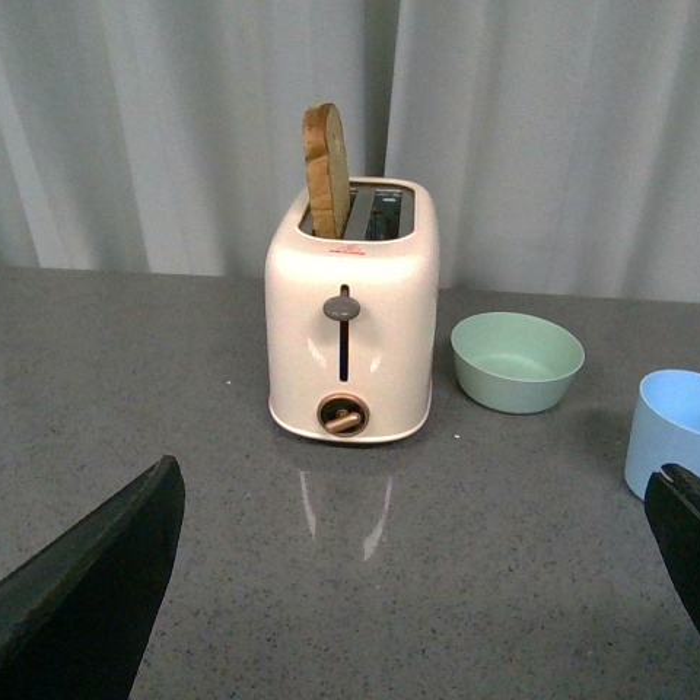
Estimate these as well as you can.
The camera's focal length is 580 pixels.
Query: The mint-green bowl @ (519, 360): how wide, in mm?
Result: That'd be about 114 mm.
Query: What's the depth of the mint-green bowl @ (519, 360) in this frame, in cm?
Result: The mint-green bowl @ (519, 360) sits about 58.4 cm away.
